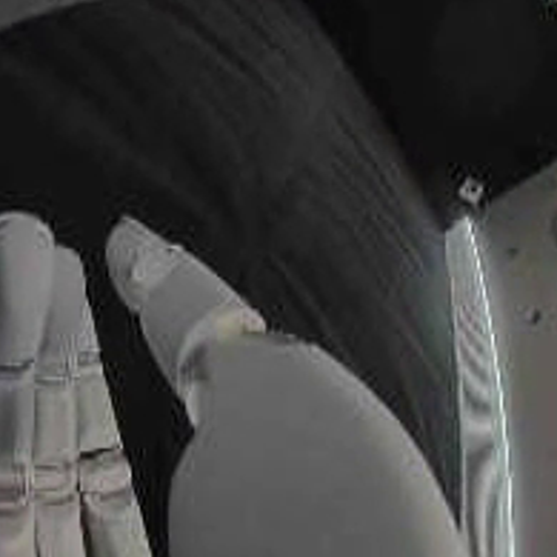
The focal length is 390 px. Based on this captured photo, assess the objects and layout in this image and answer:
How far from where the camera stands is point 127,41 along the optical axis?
0.947 metres

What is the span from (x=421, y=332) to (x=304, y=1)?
1.642 metres

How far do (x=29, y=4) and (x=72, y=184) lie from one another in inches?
15.51

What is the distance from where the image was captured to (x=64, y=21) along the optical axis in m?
0.804

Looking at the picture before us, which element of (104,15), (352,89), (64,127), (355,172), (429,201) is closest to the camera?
(64,127)

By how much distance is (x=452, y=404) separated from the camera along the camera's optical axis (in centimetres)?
197.1

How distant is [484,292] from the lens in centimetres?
242.4

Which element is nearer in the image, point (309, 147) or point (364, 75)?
point (309, 147)

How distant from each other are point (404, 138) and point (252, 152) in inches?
71.74

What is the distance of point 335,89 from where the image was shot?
1997 millimetres

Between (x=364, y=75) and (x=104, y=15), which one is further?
(x=364, y=75)

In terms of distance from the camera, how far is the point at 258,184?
1.158 meters

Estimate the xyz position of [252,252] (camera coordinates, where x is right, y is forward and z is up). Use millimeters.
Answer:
(-66, 1030, 54)

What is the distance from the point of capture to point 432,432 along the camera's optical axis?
1659mm

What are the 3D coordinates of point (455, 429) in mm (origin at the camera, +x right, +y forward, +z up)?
(957, 1918, -574)

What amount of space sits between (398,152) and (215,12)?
154.6 centimetres

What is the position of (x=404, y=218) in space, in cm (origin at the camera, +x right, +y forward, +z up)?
(69.4, 215.5, 27.7)

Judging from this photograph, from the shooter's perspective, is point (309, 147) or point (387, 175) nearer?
point (309, 147)

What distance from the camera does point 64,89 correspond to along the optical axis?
73.6 centimetres

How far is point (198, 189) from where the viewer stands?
95.0 cm

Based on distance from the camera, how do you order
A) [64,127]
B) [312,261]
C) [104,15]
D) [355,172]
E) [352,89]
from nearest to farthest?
[64,127] → [104,15] → [312,261] → [355,172] → [352,89]

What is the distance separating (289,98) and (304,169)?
290 millimetres

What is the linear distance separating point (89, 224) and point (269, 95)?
3.046ft
